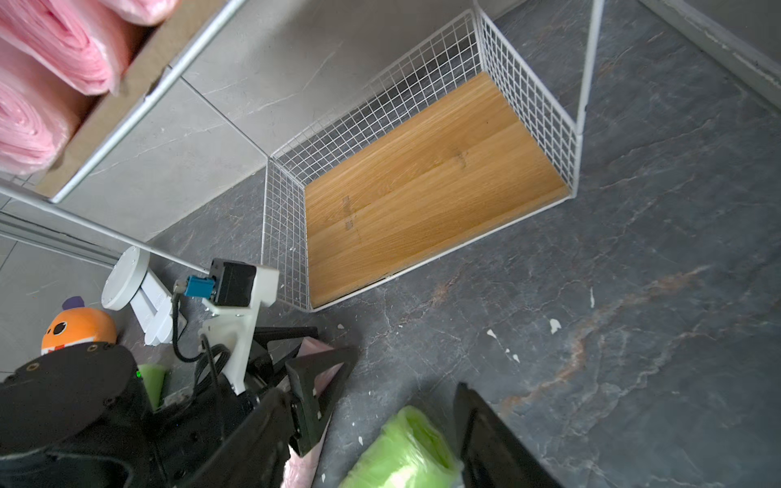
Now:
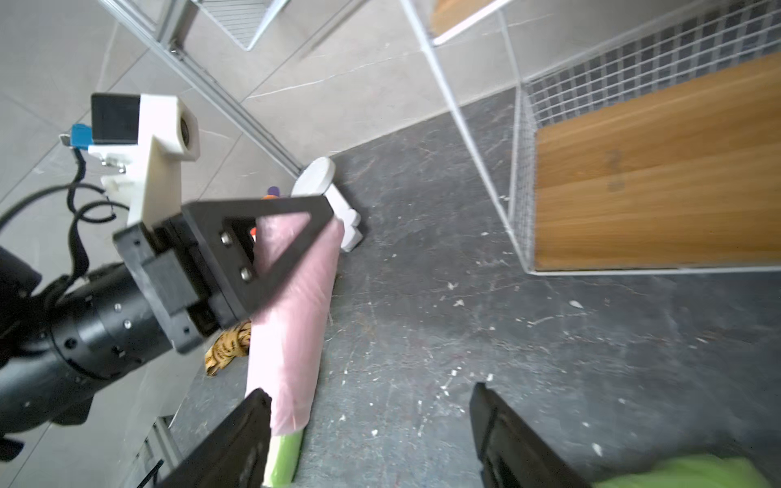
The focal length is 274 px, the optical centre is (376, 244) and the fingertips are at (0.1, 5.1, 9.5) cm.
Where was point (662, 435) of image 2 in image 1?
[389, 408]
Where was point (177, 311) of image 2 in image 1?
out of view
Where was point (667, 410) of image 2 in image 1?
[390, 387]
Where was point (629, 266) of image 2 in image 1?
[363, 285]
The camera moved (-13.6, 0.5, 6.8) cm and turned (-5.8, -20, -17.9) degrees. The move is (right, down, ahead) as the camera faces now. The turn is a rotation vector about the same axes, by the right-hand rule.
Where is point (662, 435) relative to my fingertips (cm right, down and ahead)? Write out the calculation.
Same point in image 1: (389, 408)
Lens distortion: small
Corrected for the turn = (389, 408) rotated by (5.8, 20, 17.9) degrees = (437, 390)
Parallax in x = 437 − 662 = -225 px
Pixels from centre = 437 − 376 = 61 px
Depth = (focal length × move right − pixels from centre × move ahead) / parallax = (274 × (-13.6) − 61 × 6.8) / (-225) = (-3726.4 − 414.8) / (-225) = -4141.2 / (-225) = 18.4 cm
Right of the camera ≈ 19.3 cm
Down from the camera ≈ 12.0 cm
From the fingertips = (right, down, depth) − fingertips = (19.3, 12.0, 18.4) − (0.1, 5.1, 9.5) = (19.2, 6.9, 8.9) cm
Between the fingers? no
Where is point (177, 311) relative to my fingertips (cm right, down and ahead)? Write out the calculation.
Same point in image 1: out of view, so can't triangulate
Depth ≈ 12.5 cm
Right of the camera ≈ -9.1 cm
Down from the camera ≈ 2.9 cm
From the fingertips = (right, down, depth) − fingertips = (-9.1, 2.9, 12.5) − (0.1, 5.1, 9.5) = (-9.2, -2.2, 3.0) cm
Between the fingers? no
